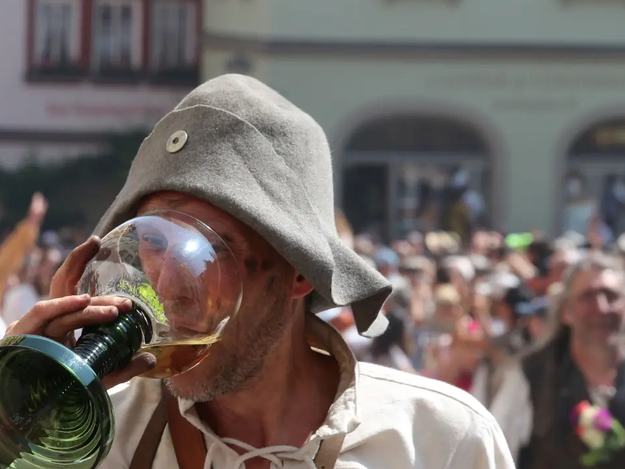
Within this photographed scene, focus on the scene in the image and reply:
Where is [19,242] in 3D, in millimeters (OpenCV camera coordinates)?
(-1643, 44, 9610)

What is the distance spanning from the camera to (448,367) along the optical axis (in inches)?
330

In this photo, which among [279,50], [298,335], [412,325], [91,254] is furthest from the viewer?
[279,50]

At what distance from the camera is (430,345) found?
10589mm

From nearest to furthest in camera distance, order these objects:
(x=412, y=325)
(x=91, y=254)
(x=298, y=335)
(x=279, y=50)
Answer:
(x=91, y=254), (x=298, y=335), (x=412, y=325), (x=279, y=50)

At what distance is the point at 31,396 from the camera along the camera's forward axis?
2156mm

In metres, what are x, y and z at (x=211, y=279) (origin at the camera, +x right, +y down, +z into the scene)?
(-0.14, 0.06, 2.34)

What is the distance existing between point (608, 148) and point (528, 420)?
862 inches

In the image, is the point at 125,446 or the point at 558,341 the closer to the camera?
the point at 125,446

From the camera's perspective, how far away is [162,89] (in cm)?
3061

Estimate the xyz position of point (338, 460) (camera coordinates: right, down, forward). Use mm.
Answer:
(38, 337, 2568)

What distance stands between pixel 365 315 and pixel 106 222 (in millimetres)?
475

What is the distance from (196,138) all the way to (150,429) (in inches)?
17.7

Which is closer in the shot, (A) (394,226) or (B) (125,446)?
(B) (125,446)

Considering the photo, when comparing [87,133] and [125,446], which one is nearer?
[125,446]

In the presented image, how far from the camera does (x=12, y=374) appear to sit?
2.14 meters

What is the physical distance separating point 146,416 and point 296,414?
25cm

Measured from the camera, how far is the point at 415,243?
60.9 feet

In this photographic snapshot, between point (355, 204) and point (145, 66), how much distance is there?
590 cm

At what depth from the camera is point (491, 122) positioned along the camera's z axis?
27.1 meters

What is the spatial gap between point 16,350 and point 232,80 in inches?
28.6

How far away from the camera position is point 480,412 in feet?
8.83

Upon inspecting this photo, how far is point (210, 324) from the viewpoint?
92.0 inches
